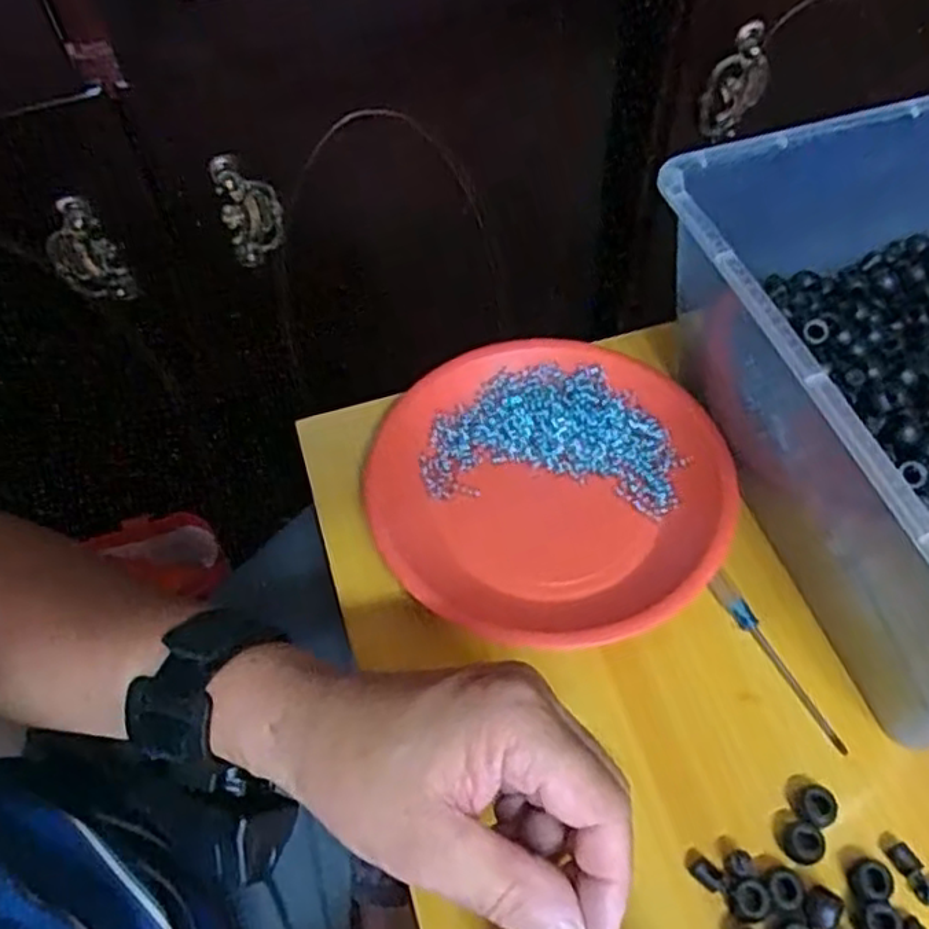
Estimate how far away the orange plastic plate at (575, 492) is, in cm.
47.1
